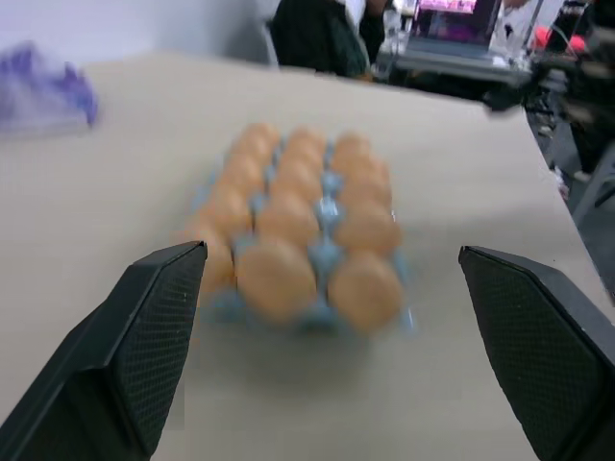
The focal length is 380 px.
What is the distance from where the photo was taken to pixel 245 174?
0.887 feet

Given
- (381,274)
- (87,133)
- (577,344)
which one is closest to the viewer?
(577,344)

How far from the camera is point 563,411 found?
63mm

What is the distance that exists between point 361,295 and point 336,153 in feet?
0.576

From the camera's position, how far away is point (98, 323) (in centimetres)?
6.2

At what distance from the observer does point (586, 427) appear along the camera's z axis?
0.059 m

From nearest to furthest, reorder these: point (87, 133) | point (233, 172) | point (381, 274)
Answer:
point (381, 274), point (233, 172), point (87, 133)

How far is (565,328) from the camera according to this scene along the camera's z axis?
0.207 ft

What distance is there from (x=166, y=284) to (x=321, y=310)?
0.396 feet

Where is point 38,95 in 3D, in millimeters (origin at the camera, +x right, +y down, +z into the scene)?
(-296, -150, 416)

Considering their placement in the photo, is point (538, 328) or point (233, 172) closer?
point (538, 328)

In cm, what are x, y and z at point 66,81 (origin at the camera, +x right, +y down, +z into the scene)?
(-27.0, -16.9, 42.4)

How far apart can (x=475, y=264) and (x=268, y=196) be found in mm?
180

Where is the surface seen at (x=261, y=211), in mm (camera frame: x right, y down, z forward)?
(-27, -12, 232)

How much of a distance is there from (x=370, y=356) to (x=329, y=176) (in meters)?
0.151

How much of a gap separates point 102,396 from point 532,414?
0.248ft

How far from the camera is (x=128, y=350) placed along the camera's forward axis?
0.060m

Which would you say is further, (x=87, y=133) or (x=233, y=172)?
(x=87, y=133)

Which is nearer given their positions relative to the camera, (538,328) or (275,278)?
(538,328)

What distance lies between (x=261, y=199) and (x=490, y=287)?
0.188 m

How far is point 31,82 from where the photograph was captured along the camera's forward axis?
40.7 cm

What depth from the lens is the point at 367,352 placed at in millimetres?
199

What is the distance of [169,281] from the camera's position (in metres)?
0.077
